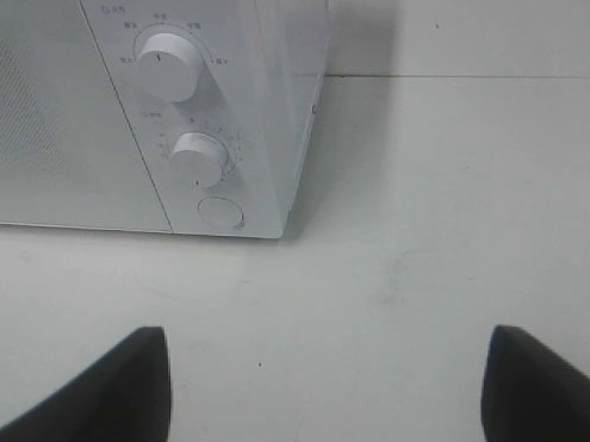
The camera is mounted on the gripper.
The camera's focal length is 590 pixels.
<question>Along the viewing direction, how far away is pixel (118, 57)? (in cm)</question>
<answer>Depth: 36.6 cm.</answer>
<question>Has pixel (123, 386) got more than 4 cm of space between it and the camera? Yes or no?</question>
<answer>yes</answer>
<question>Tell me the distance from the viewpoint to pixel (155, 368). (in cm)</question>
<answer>Roughly 11.3 cm from the viewpoint.</answer>
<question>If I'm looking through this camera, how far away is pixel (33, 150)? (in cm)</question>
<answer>Looks like 44.2 cm.</answer>
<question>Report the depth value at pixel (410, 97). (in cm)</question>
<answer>Close to 59.7 cm.</answer>
